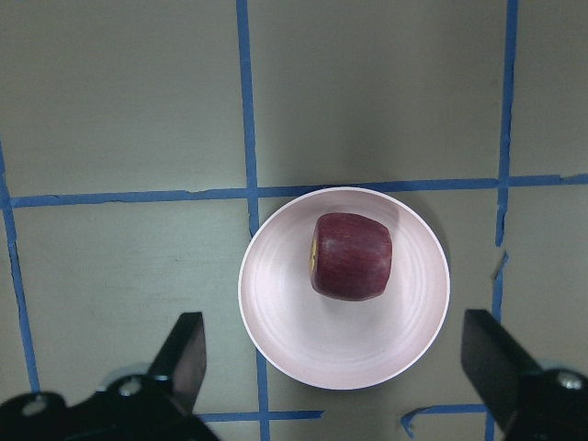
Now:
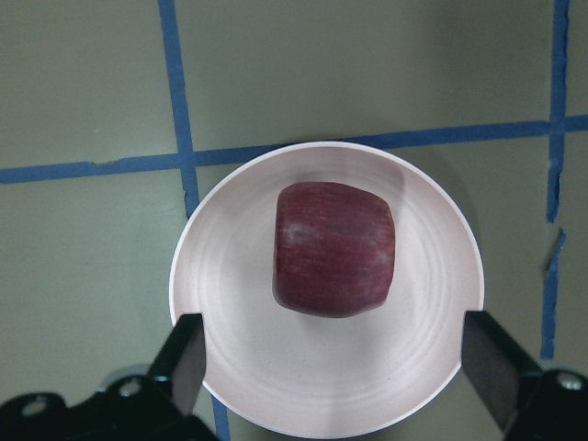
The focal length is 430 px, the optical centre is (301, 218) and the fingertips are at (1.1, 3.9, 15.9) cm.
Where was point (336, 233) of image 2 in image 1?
[356, 246]
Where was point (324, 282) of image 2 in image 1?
[347, 276]
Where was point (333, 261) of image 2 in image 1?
[354, 263]
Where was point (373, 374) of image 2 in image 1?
[372, 346]
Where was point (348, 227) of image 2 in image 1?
[363, 243]
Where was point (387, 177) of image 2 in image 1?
[388, 211]
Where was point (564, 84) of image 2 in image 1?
[508, 155]
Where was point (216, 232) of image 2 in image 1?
[270, 243]
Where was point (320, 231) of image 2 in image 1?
[346, 245]
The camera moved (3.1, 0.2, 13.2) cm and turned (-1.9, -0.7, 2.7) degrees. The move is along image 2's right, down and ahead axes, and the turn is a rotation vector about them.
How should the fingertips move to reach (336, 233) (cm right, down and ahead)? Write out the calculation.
Same point in image 1: (356, 246)
Lens distortion: small
With the camera's turn undone = (356, 246) rotated by (1.9, 0.7, -2.7) degrees = (362, 229)
Parallax in x = 362 − 336 = 26 px
Pixels from centre = 362 − 301 = 61 px
Depth = (focal length × move right − pixels from centre × move ahead) / parallax = (430 × 3.1 − 61 × 13.2) / 26 = (1333 − 805.2) / 26 = 527.8 / 26 = 20.3 cm
Right of the camera = (x − centre x) × depth / focal length = (336 − 301) × 20.3 / 430 = 1.7 cm
Down from the camera = (y − centre y) × depth / focal length = (233 − 218) × 20.3 / 430 = 0.7 cm
Offset = (right, down, depth) − fingertips = (1.7, 0.7, 20.3) − (1.1, 3.9, 15.9) = (0.6, -3.2, 4.4) cm
Between the fingers? no
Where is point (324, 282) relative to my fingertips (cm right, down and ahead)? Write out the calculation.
Same point in image 1: (347, 276)
Lens distortion: small
With the camera's turn undone = (347, 276) rotated by (1.9, 0.7, -2.7) degrees = (354, 259)
Parallax in x = 354 − 324 = 30 px
Pixels from centre = 354 − 301 = 53 px
Depth = (focal length × move right − pixels from centre × move ahead) / parallax = (430 × 3.1 − 53 × 13.2) / 30 = (1333 − 699.6) / 30 = 633.4 / 30 = 21.1 cm
Right of the camera = (x − centre x) × depth / focal length = (324 − 301) × 21.1 / 430 = 1.1 cm
Down from the camera = (y − centre y) × depth / focal length = (282 − 218) × 21.1 / 430 = 3.1 cm
Offset = (right, down, depth) − fingertips = (1.1, 3.1, 21.1) − (1.1, 3.9, 15.9) = (0.0, -0.8, 5.2) cm
Between the fingers? no
